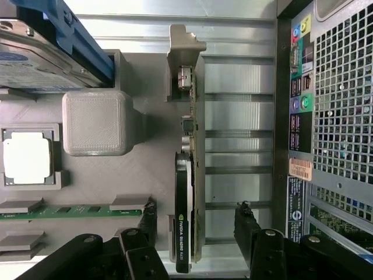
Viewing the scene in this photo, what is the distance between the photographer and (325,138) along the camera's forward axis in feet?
0.60

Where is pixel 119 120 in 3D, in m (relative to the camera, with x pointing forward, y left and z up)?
(0.098, 0.028, 0.010)

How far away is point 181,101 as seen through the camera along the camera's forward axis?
9.29 inches

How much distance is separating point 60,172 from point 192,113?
0.15 metres

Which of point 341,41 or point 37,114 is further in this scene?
point 37,114

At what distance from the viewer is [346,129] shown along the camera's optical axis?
0.519 ft

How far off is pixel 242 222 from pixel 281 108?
0.15 metres

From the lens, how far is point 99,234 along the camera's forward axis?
0.782 feet

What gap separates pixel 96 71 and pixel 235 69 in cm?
14.8

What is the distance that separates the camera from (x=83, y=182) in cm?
23.7

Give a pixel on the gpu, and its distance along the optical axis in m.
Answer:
(185, 204), 0.168 m

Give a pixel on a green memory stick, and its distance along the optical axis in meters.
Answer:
[70, 213], 0.218 meters

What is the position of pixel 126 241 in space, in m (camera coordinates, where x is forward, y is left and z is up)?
(0.097, 0.025, -0.042)

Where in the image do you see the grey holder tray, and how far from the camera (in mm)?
(140, 176), 242 mm

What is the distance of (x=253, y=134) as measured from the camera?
25.1cm

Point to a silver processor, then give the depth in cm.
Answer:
(26, 158), 21.7 cm

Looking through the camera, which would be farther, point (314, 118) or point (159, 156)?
point (159, 156)

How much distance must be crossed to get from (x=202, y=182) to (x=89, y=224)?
0.13 metres

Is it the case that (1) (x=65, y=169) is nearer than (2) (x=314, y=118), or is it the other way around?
(2) (x=314, y=118)

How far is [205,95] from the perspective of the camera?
247mm

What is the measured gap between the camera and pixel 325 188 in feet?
0.60
